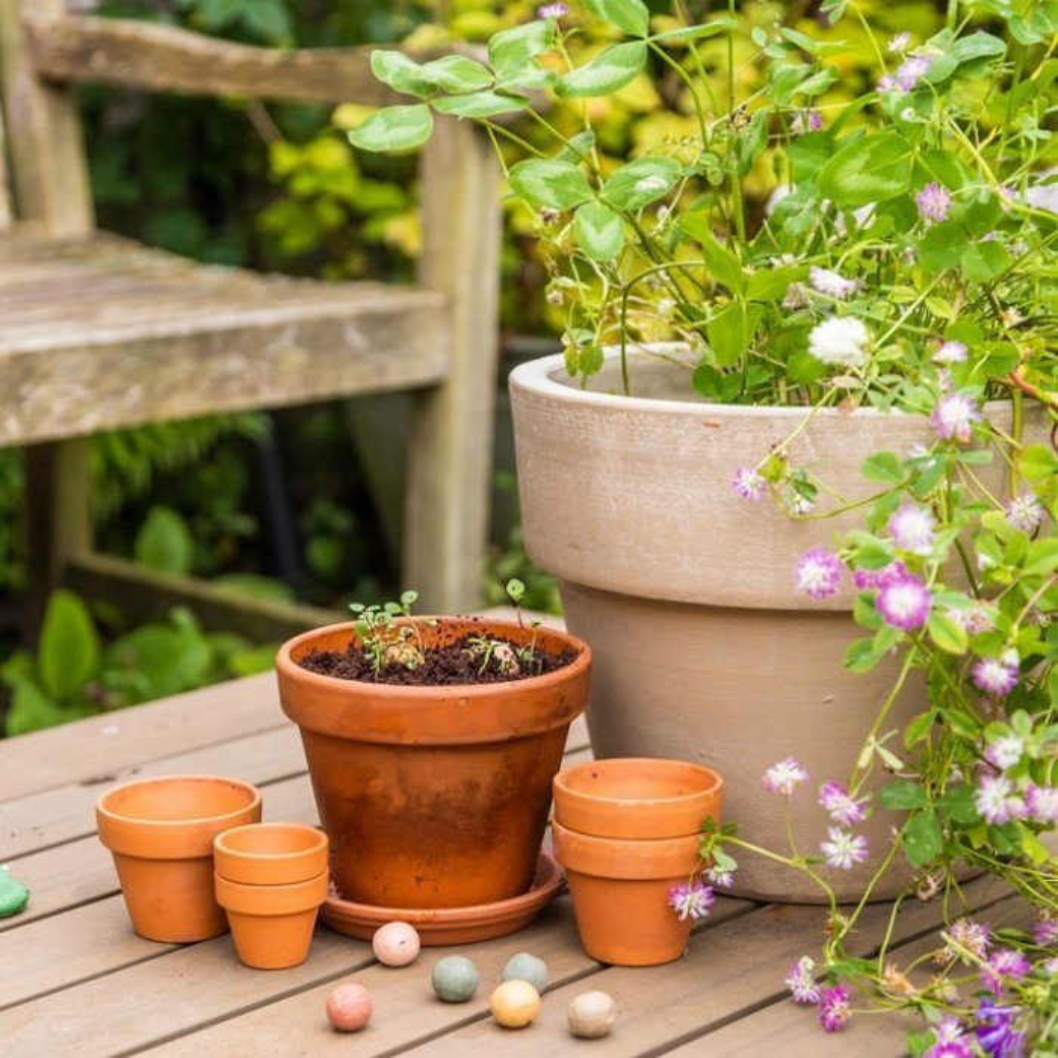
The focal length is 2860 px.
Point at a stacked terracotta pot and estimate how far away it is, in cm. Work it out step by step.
Position in the image: (632, 851)
Endpoints: (621, 965), (640, 757)
Apparent size = √((640 - 621)² + (965 - 757)²) = 209 px
True size ≈ 11.0 cm
Distance from the camera = focal length · true size / apparent size = 2860 · 11.0 / 209 = 150.5 cm
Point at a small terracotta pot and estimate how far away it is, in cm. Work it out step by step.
Position in the image: (637, 797)
Endpoints: (555, 798), (721, 797)
Apparent size = √((721 - 555)² + (798 - 797)²) = 166 px
True size ≈ 8.8 cm
Distance from the camera = focal length · true size / apparent size = 2860 · 8.8 / 166 = 151.6 cm
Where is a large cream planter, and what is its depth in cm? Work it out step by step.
Position in the image: (706, 590)
Endpoints: (606, 363), (856, 898)
Apparent size = √((856 - 606)² + (898 - 363)²) = 591 px
True size ≈ 32.5 cm
Distance from the camera = focal length · true size / apparent size = 2860 · 32.5 / 591 = 157.3 cm
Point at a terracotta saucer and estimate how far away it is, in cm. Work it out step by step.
Position in the image: (452, 918)
Endpoints: (331, 927), (555, 897)
Apparent size = √((555 - 331)² + (927 - 897)²) = 226 px
True size ≈ 12.3 cm
Distance from the camera = focal length · true size / apparent size = 2860 · 12.3 / 226 = 155.7 cm
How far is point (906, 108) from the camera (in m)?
1.456
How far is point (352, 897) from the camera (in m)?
1.572
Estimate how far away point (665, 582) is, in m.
1.561
